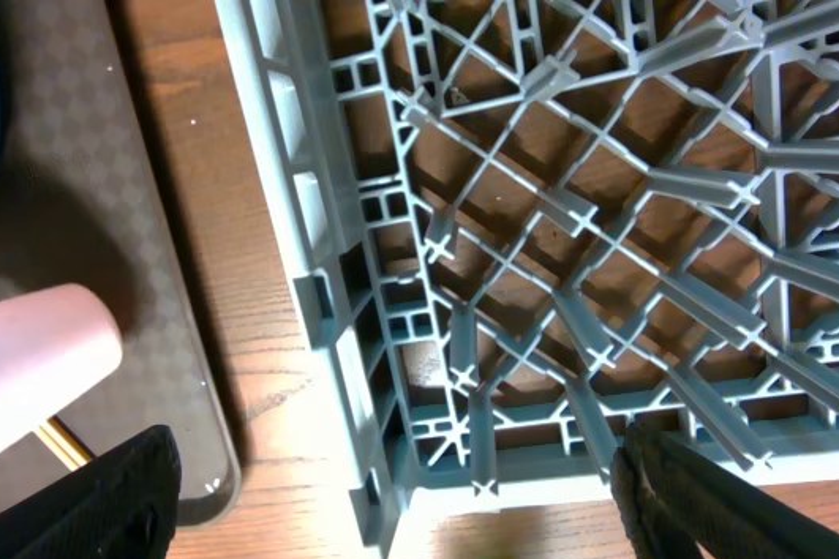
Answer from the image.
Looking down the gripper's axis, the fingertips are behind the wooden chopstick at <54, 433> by twenty centimetres.
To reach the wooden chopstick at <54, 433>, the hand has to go left.
